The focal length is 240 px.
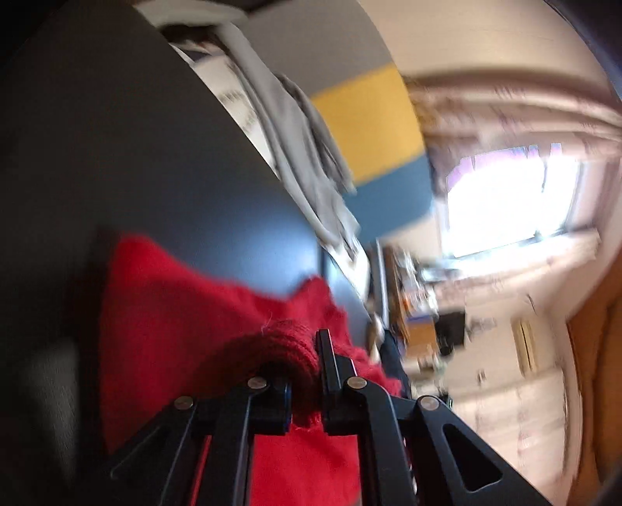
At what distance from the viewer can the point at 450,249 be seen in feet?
5.335

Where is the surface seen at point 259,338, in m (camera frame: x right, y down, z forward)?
(-0.020, 0.029, 0.096)

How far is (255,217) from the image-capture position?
0.849 feet

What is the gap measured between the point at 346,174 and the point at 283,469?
79.8cm

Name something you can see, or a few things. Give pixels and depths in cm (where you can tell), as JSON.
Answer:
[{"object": "bright window", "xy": [505, 202]}, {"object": "sweater", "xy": [187, 323], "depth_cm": 12.6}, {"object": "grey garment", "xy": [296, 156], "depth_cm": 57.7}, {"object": "panel", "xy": [369, 129], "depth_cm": 73.3}]

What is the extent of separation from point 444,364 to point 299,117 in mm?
3090

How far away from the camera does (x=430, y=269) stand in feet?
5.704

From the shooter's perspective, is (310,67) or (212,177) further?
(310,67)

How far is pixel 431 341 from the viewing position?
7.008 feet

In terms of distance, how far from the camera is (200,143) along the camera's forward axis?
19.7 cm

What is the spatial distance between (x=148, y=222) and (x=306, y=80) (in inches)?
28.38

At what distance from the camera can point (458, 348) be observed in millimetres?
2345

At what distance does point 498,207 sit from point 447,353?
178.6 centimetres

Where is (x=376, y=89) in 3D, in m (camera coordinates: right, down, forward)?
(0.238, -0.612, 0.619)

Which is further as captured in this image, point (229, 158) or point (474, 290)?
point (474, 290)

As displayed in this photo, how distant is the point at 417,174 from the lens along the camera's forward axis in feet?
2.965

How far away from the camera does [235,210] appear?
0.755ft

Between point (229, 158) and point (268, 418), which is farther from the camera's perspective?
point (229, 158)
